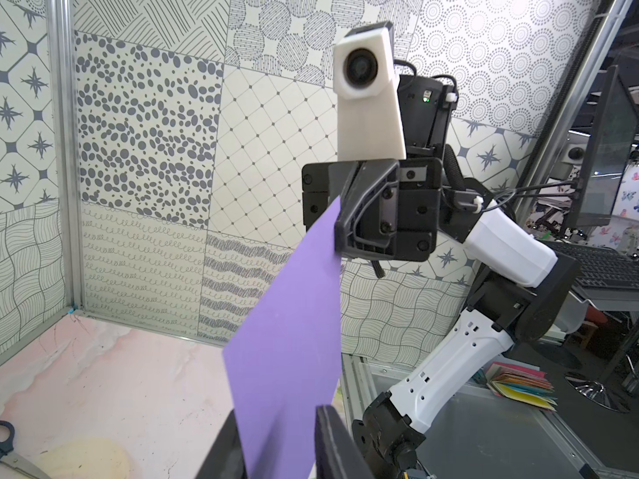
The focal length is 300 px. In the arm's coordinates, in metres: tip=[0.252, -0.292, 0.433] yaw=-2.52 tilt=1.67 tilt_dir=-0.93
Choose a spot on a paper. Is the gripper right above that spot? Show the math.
Paper: at (286, 356)
Going straight down, the gripper lands at: (282, 423)
Error right in the image ≈ 0.000 m
Error up in the image ≈ 0.011 m
Image right, in the arm's axes = (cos(yaw), sin(yaw)) = (cos(-2.52), sin(-2.52)) = (-0.813, -0.582)
Image up, in the arm's axes = (-sin(yaw), cos(yaw)) = (0.582, -0.813)
Move = error right × image right + error up × image up = 0.000 × (-0.813, -0.582) + 0.011 × (0.582, -0.813) = (0.006, -0.009) m
New position = tip + move = (0.252, -0.292) + (0.006, -0.009) = (0.258, -0.301) m
Distance to move = √(0.006² + (-0.009)²) = 0.011 m
Lined up (within 0.02 m)? 0.011 < 0.02, so yes
